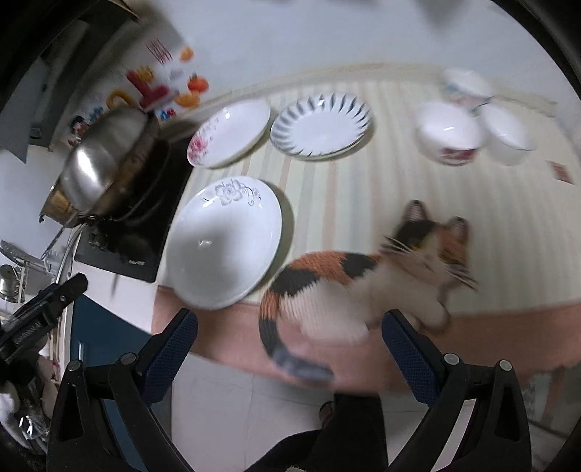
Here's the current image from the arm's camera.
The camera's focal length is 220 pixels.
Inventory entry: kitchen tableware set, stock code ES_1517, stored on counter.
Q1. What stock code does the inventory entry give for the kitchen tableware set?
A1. The stock code given is ES_1517.

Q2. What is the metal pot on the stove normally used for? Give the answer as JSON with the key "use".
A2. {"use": "cooking food"}

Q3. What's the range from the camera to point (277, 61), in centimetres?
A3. 35.2 centimeters

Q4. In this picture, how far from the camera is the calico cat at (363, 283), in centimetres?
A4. 24.9 centimeters

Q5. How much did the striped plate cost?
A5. Can't tell from the photo.

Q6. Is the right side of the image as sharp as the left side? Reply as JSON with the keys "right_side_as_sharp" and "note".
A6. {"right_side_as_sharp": false, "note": "The right side looks blurred and doubled, while the left side is clearer."}

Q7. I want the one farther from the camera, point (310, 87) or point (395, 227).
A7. point (310, 87)

